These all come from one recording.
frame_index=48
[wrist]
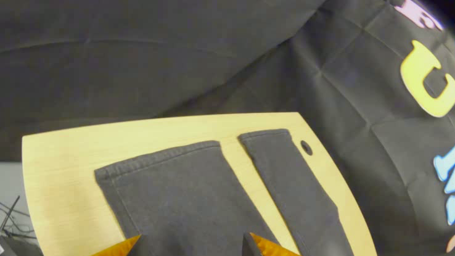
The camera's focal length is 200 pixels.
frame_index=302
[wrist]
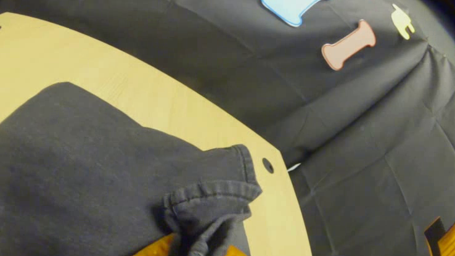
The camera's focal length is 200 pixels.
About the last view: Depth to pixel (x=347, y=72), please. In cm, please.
62.4
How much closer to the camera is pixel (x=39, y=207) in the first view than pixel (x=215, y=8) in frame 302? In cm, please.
35.5
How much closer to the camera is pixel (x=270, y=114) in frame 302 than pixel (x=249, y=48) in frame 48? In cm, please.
35.8
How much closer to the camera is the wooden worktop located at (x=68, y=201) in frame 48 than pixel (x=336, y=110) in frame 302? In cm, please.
55.8
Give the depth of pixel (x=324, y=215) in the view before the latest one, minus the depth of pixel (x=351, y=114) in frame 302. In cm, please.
-33.0
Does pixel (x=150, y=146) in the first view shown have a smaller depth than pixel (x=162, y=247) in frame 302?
No
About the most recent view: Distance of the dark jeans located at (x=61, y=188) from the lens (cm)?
9.0
